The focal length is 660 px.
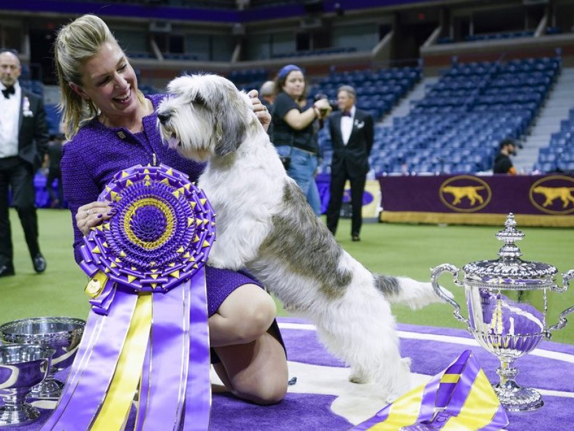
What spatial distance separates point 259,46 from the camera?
2707cm

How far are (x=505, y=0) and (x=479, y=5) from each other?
86cm

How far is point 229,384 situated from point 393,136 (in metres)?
14.2

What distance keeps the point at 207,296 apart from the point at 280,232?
342 mm

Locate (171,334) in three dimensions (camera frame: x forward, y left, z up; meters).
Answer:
(2.25, 0.39, -0.40)

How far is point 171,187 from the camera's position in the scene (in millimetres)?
2294

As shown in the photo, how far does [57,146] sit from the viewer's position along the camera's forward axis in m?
13.2

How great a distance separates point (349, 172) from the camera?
304 inches

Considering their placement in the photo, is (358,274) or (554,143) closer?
(358,274)

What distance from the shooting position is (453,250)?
713 centimetres

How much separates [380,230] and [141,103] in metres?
7.30

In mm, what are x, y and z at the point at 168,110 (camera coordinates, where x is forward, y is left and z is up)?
(2284, 408, 363)

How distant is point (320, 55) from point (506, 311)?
73.4 feet

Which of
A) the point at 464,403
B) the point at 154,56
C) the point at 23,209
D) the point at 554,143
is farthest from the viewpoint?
the point at 154,56

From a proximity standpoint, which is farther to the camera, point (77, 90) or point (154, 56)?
point (154, 56)

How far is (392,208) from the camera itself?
10.7 m

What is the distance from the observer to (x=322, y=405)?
252 centimetres

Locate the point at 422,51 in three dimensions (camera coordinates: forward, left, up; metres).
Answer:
(21.82, -4.44, 5.37)

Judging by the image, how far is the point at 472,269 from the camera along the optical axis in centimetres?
244

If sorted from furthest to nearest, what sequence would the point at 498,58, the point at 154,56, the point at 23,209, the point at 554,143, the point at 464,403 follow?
1. the point at 154,56
2. the point at 498,58
3. the point at 554,143
4. the point at 23,209
5. the point at 464,403

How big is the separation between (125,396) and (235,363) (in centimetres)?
50

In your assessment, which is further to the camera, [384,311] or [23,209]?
[23,209]

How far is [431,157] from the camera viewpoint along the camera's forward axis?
45.3ft
